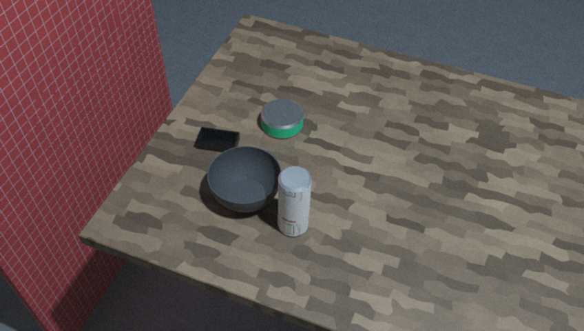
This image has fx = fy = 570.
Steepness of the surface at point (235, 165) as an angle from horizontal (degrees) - 60 deg
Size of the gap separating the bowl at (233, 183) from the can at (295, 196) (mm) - 16 millimetres
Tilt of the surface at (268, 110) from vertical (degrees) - 90 deg
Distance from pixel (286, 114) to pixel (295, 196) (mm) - 278 millimetres
